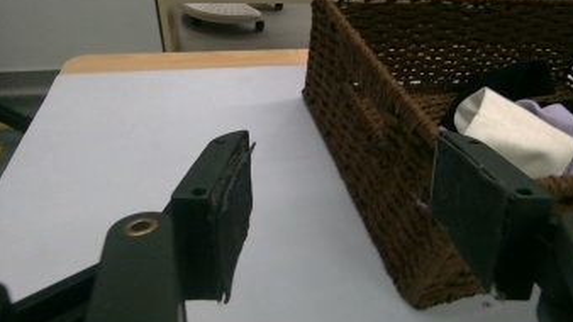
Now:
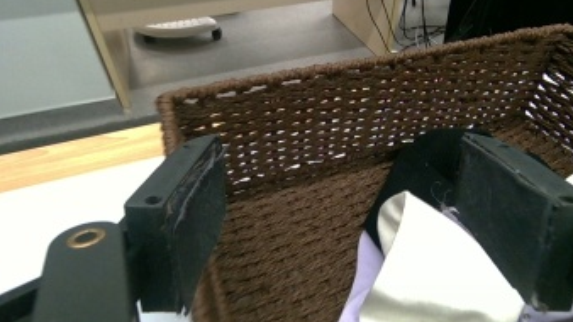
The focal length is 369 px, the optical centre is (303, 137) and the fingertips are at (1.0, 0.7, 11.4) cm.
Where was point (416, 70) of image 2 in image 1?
[492, 13]
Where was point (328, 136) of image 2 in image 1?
[414, 59]
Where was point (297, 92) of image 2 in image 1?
[405, 11]
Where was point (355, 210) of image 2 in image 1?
[431, 116]
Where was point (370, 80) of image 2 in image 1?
[457, 14]
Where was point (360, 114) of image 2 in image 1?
[442, 44]
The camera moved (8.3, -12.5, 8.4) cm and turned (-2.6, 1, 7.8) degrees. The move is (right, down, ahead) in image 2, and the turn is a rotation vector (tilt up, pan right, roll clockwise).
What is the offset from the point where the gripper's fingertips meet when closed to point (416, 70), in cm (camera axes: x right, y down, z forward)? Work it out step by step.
Match in image 1: (492, 13)
Lens distortion: small
With the camera's turn undone = (492, 13) rotated by (2.6, -1, -7.8) degrees = (467, -29)
Shift in y = -29 - 70 = -99 px
Pixels from centre = -29 - 137 = -166 px
Depth = (focal length * move down - pixels from centre * move ahead) / shift = (369 * (-12.5) - (-166) * 8.4) / (-99) = (-4612.5 - (-1394.4)) / (-99) = -3218.1 / (-99) = 32.5 cm
Right of the camera = (x - centre x) * depth / focal length = (416 - 303) * 32.5 / 369 = 10.0 cm
Down from the camera = (y - centre y) * depth / focal length = (70 - 137) * 32.5 / 369 = -5.9 cm
From the fingertips = (right, down, depth) - fingertips = (10.0, -5.9, 32.5) - (1.0, 0.7, 11.4) = (9.0, -6.6, 21.1) cm
Between the fingers? no
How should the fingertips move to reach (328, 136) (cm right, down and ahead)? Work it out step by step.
Match in image 1: (414, 59)
Lens distortion: small
With the camera's turn undone = (414, 59) rotated by (2.6, -1, -7.8) degrees = (395, 28)
Shift in y = 28 - 136 = -108 px
Pixels from centre = 28 - 137 = -109 px
Depth = (focal length * move down - pixels from centre * move ahead) / shift = (369 * (-12.5) - (-109) * 8.4) / (-108) = (-4612.5 - (-915.6)) / (-108) = -3696.9 / (-108) = 34.2 cm
Right of the camera = (x - centre x) * depth / focal length = (328 - 303) * 34.2 / 369 = 2.3 cm
Down from the camera = (y - centre y) * depth / focal length = (136 - 137) * 34.2 / 369 = -0.1 cm
From the fingertips = (right, down, depth) - fingertips = (2.3, -0.1, 34.2) - (1.0, 0.7, 11.4) = (1.3, -0.8, 22.8) cm
Between the fingers? no
